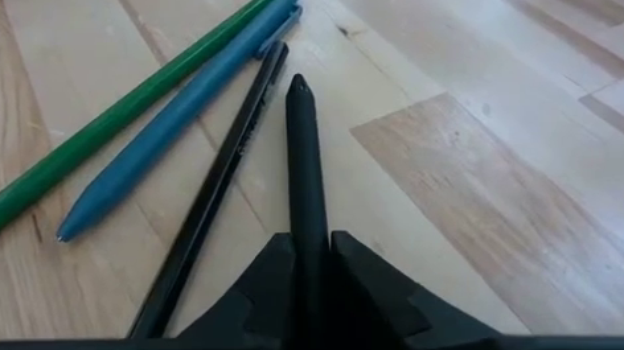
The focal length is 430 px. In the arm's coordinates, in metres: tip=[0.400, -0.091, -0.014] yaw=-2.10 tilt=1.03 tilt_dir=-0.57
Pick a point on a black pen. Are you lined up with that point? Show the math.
Black pen: at (302, 206)
Going straight down, the gripper lands at: (309, 253)
Gap right in the picture ≈ -0.002 m
Gap up in the picture ≈ 0.009 m
Picture right, in the arm's axes = (cos(yaw), sin(yaw)) = (cos(-2.10), sin(-2.10)) = (-0.505, -0.863)
Picture up, in the arm's axes = (-sin(yaw), cos(yaw)) = (0.863, -0.505)
Move = gap right × picture right + gap up × picture up = -0.002 × (-0.505, -0.863) + 0.009 × (0.863, -0.505) = (0.009, -0.003) m
Target = tip + move = (0.400, -0.091) + (0.009, -0.003) = (0.409, -0.094) m
Distance to move = √(0.009² + (-0.003)²) = 0.009 m
Lined up (within 0.02 m)? 0.009 < 0.02, so yes
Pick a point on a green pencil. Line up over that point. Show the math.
Green pencil: at (85, 138)
Going straight down, the gripper lands at: (309, 253)
Gap right in the picture ≈ -0.061 m
Gap up in the picture ≈ 0.029 m
Picture right, in the arm's axes = (cos(yaw), sin(yaw)) = (cos(-2.10), sin(-2.10)) = (-0.505, -0.863)
Picture up, in the arm's axes = (-sin(yaw), cos(yaw)) = (0.863, -0.505)
Move = gap right × picture right + gap up × picture up = -0.061 × (-0.505, -0.863) + 0.029 × (0.863, -0.505) = (0.056, 0.038) m
Target = tip + move = (0.400, -0.091) + (0.056, 0.038) = (0.456, -0.053) m
Distance to move = √(0.056² + 0.038²) = 0.068 m
Lined up before the move (within 0.02 m)? 0.068 ≥ 0.02, so no
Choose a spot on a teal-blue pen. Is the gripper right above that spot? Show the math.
Teal-blue pen: at (175, 135)
Going straight down, the gripper lands at: (309, 253)
Gap right in the picture ≈ -0.038 m
Gap up in the picture ≈ 0.035 m
Picture right, in the arm's axes = (cos(yaw), sin(yaw)) = (cos(-2.10), sin(-2.10)) = (-0.505, -0.863)
Picture up, in the arm's axes = (-sin(yaw), cos(yaw)) = (0.863, -0.505)
Move = gap right × picture right + gap up × picture up = -0.038 × (-0.505, -0.863) + 0.035 × (0.863, -0.505) = (0.049, 0.015) m
Target = tip + move = (0.400, -0.091) + (0.049, 0.015) = (0.449, -0.076) m
Distance to move = √(0.049² + 0.015²) = 0.051 m
Lined up (within 0.02 m)? 0.051 ≥ 0.02, so no
